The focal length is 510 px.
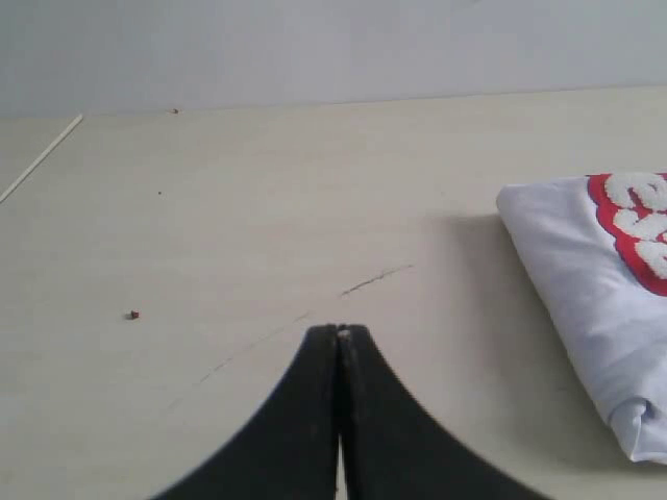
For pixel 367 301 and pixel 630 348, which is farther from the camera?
pixel 367 301

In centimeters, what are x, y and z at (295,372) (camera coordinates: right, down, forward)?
(-0.7, 2.6, 9.3)

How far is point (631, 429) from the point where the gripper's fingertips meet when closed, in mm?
206

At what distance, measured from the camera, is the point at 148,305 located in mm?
386

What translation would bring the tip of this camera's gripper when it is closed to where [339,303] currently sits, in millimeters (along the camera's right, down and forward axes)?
(4, 24, 254)

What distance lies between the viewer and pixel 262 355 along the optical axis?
0.340 meters

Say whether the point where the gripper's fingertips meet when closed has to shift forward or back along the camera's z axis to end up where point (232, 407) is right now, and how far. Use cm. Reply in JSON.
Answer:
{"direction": "forward", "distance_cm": 19.0}

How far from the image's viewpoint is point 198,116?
674 mm

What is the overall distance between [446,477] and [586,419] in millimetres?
269

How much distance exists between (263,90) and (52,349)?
1.369 ft

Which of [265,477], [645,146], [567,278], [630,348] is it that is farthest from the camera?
[645,146]

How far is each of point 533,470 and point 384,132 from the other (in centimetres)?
40.9

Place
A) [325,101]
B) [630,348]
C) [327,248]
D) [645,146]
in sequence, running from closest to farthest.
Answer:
[630,348], [327,248], [645,146], [325,101]

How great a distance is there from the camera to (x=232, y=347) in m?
0.347

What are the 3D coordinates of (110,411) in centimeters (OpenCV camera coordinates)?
(-13.3, 11.2, 31.4)

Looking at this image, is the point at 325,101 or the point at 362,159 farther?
the point at 325,101

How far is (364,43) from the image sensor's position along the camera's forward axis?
0.628 m

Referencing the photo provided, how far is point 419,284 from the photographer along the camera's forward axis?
38.4 cm

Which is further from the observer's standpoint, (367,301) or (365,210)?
(365,210)

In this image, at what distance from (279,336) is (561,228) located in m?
0.206

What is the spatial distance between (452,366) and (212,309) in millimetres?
175

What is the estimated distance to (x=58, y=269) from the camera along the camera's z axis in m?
0.430

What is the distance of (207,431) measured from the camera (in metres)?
0.298

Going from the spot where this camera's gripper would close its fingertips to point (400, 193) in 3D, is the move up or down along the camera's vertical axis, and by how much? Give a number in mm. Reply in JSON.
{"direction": "up", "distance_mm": 64}

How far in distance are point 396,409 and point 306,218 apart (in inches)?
15.29

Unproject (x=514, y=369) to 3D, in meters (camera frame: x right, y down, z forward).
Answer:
(0.112, 0.087, 0.316)

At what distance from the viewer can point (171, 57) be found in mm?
639
